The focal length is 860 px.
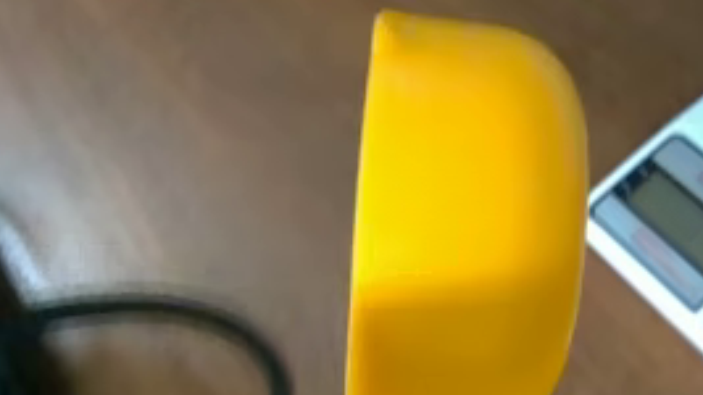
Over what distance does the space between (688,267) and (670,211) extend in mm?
27

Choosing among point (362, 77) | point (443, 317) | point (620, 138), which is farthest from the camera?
point (362, 77)

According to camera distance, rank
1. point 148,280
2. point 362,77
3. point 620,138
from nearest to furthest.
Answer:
point 620,138 < point 148,280 < point 362,77

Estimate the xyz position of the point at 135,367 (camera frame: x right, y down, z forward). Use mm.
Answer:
(-110, 87, 432)

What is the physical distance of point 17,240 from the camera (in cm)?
49.5

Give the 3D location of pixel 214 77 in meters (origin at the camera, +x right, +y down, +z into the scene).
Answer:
(-0.081, -0.070, 0.517)

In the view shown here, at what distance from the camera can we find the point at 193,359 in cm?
42.6

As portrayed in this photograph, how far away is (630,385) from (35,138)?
37.5cm

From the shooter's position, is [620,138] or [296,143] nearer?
[620,138]

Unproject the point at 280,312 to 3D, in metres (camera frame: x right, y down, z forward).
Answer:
(-0.035, 0.058, 0.426)

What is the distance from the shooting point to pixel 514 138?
0.333 feet

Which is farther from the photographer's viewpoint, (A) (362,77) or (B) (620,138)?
(A) (362,77)

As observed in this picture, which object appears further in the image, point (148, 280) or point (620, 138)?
point (148, 280)

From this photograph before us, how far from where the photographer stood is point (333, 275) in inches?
16.87

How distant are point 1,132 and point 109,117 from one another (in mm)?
75

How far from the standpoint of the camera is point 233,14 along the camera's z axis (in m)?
0.54

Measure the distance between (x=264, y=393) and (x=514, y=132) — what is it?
327mm

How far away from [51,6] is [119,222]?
190 millimetres

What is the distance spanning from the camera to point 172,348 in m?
0.43

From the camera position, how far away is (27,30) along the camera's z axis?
1.915 ft

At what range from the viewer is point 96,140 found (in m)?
0.52

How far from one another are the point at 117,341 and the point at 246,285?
7.4 cm

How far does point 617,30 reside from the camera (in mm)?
459
